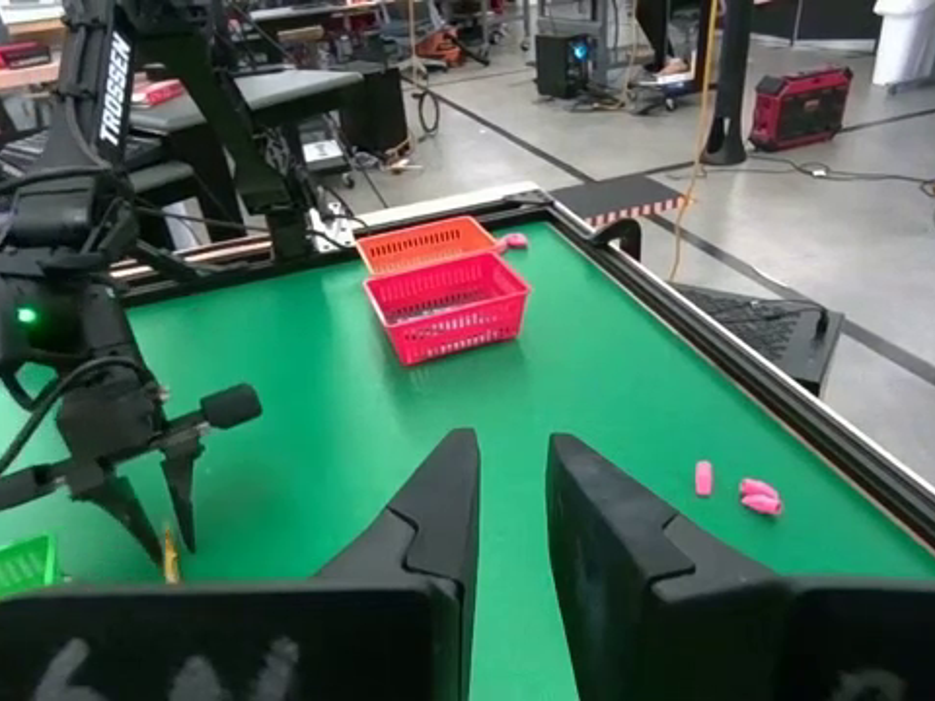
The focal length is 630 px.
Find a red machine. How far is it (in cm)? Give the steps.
Position in the image: (799, 110)
Edges: (755, 115), (844, 104)
Size in pixels = √((844 - 755)² + (115 - 104)²) = 90 px
Actual size ≈ 49.2 cm
Depth = focal length × actual size / size in pixels = 630 × 49.2 / 90 = 344.4 cm
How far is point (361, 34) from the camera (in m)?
4.41
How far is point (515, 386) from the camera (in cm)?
59.2
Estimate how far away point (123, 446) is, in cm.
42.3
